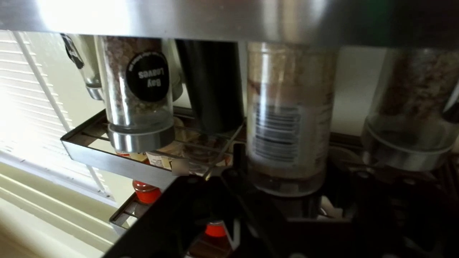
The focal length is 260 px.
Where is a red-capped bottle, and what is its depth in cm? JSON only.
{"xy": [146, 190], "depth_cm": 31.8}
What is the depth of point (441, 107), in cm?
11.9
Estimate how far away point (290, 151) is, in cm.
12.2
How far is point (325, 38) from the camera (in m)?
0.096
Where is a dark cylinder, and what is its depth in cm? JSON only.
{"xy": [215, 90], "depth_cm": 17.1}
